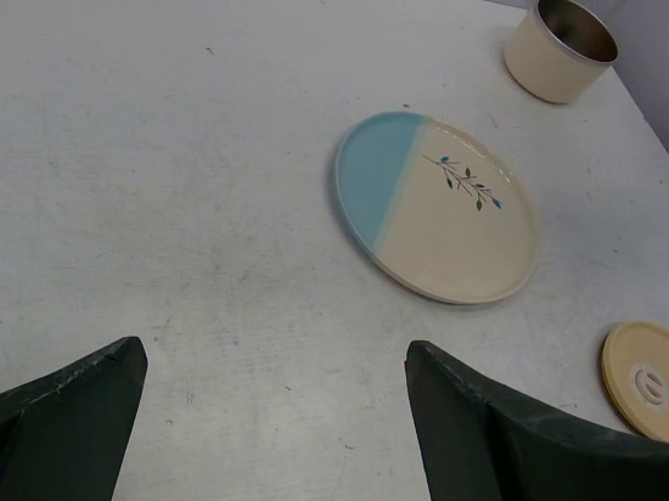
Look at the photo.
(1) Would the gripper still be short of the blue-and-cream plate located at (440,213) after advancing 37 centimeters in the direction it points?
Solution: No.
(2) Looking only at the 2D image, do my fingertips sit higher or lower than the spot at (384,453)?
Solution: Higher.
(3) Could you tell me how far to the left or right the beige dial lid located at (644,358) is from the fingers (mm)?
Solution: 328 millimeters to the right.
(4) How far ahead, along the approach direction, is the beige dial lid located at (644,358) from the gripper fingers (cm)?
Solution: Approx. 15.1 centimeters.
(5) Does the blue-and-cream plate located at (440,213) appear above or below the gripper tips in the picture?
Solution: Above.
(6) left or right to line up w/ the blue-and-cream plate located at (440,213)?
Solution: Right.
